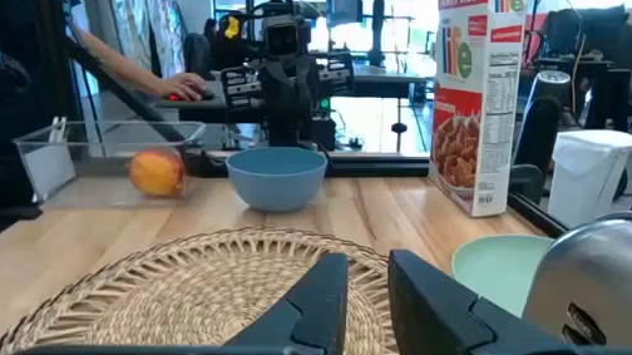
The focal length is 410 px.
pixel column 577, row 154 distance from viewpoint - 2462 millimetres
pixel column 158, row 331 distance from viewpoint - 340 millimetres
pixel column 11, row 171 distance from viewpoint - 717 millimetres
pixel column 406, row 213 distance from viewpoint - 597 millimetres
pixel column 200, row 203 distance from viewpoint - 616 millimetres
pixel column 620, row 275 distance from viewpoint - 128 millimetres
